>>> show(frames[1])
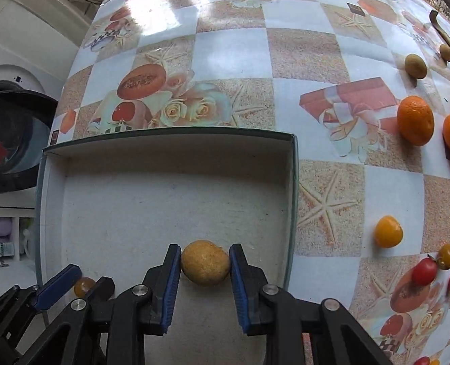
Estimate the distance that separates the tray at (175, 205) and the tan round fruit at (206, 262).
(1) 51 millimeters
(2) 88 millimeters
1
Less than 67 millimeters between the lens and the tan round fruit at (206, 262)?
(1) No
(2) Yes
1
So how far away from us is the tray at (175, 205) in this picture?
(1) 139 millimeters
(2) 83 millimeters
1
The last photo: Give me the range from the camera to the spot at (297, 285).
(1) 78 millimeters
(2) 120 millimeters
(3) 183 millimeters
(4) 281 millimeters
2
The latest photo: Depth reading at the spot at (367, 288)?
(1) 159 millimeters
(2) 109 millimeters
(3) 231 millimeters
2
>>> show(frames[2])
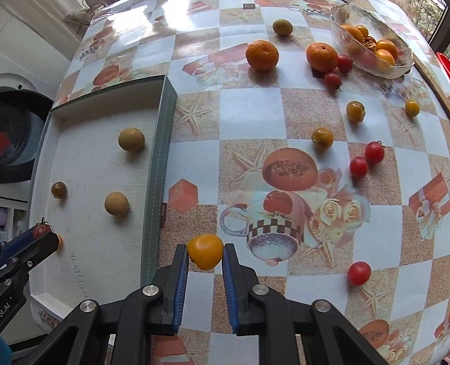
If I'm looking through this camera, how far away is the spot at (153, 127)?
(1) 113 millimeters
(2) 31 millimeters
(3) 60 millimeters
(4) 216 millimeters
4
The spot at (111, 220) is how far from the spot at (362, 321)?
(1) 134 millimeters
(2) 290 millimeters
2
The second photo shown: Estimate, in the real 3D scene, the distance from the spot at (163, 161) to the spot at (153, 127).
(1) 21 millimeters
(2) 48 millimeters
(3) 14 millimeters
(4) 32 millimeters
2
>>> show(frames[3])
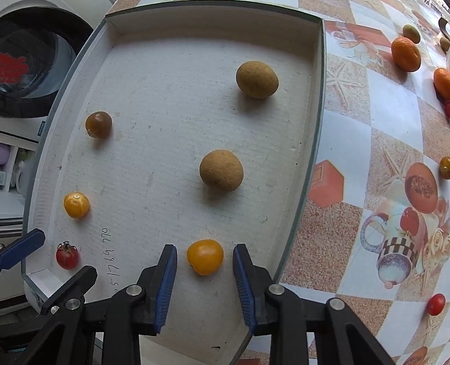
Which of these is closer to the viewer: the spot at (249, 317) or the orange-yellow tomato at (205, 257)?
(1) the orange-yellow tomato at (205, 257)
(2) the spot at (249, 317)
2
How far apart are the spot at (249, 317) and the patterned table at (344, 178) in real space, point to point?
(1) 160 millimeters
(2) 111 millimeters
2
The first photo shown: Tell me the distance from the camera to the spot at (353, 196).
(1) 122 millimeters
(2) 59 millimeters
1
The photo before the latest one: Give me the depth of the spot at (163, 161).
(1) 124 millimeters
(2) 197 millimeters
2
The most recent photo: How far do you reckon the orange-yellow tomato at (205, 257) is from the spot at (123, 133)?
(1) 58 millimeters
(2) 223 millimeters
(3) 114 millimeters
3
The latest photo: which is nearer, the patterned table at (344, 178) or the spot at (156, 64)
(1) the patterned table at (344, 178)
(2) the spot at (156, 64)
1
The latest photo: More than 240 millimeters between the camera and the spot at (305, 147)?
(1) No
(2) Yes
1
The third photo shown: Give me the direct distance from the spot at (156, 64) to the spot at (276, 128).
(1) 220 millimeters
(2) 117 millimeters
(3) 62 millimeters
2
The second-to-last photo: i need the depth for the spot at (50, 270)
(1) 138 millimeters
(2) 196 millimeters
2
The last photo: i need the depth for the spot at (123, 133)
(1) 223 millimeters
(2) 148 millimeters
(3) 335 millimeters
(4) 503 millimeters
2
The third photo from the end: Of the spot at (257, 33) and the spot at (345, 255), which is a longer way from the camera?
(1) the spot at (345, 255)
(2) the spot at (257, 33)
2
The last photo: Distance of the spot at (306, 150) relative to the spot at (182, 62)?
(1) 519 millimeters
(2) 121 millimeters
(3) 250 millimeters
2
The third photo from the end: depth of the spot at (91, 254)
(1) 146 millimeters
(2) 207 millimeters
1
